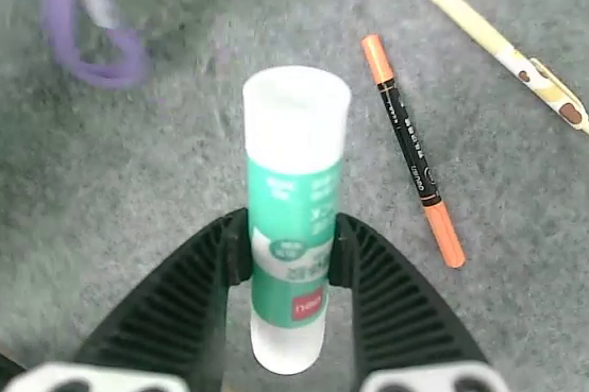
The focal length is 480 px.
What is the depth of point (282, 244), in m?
0.113
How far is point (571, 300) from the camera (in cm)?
29.4
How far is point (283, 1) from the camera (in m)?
0.256
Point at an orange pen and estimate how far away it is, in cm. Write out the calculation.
Position in the image: (411, 150)
Opposite edges: (367, 35), (457, 267)
Size in the image = sqrt((457 - 367)^2 + (267 - 35)^2) = 249 px
Actual size ≈ 13.9 cm
Depth = focal length * actual size / size in the image = 480 * 13.9 / 249 = 26.8 cm
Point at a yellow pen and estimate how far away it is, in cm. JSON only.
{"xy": [502, 48], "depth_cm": 26.5}
